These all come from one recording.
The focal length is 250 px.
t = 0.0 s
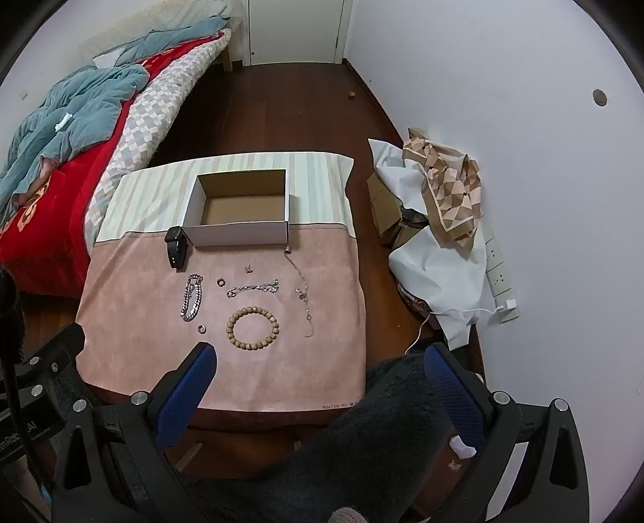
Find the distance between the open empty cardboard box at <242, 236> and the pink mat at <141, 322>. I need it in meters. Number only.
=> 0.246
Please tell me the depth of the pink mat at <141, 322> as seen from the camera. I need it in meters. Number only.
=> 0.355
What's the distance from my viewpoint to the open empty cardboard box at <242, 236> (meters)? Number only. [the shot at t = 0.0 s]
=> 0.407
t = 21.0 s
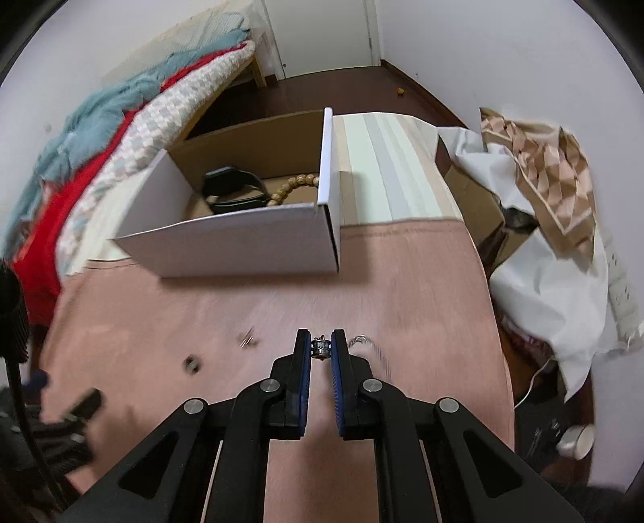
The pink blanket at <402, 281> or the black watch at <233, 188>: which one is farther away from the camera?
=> black watch
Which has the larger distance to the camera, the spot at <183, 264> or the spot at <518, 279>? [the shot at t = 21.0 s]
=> spot at <518, 279>
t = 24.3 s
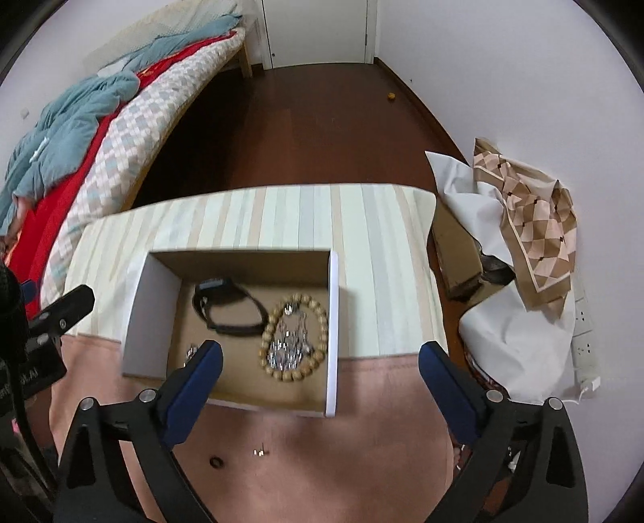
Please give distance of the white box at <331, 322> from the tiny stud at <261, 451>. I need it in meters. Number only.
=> 0.146
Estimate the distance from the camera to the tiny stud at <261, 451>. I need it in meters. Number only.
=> 0.181
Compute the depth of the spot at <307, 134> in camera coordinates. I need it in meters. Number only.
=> 1.060
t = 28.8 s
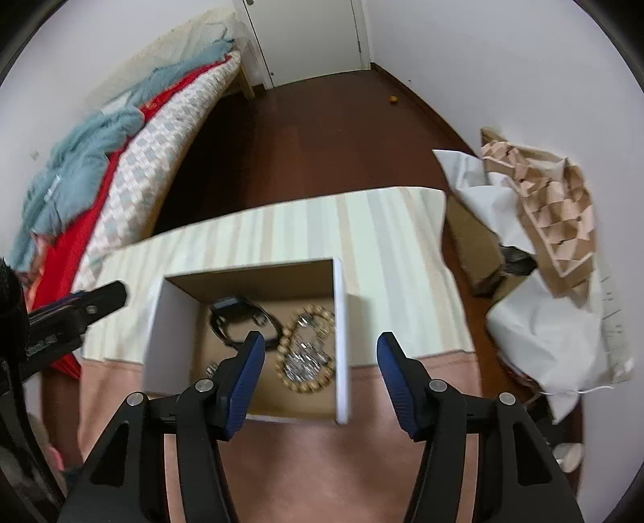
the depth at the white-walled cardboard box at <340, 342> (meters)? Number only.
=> 0.158
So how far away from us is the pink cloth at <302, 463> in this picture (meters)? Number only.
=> 0.179
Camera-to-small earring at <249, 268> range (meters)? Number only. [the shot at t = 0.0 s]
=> 0.415
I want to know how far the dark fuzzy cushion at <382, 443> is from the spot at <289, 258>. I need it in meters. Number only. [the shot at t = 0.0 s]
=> 0.325
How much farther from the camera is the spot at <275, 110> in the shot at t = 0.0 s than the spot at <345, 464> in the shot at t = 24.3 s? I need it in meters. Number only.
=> 1.144
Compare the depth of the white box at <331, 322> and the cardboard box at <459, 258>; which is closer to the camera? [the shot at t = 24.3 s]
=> white box
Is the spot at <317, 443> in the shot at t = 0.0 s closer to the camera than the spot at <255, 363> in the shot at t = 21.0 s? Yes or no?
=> no
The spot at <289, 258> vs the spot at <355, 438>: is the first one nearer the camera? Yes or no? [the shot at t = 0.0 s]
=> no
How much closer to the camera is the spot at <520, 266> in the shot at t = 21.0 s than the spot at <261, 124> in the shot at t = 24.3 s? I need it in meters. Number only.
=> 0.674
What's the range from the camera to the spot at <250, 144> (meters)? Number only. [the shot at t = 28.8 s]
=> 1.246
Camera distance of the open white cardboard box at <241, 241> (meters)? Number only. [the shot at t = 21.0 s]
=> 0.149
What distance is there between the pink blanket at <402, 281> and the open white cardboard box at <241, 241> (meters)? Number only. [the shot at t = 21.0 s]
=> 0.112
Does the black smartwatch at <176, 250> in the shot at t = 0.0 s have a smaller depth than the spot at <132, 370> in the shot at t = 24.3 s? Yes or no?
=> no
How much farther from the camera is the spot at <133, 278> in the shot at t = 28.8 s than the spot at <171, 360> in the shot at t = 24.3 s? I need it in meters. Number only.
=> 0.105
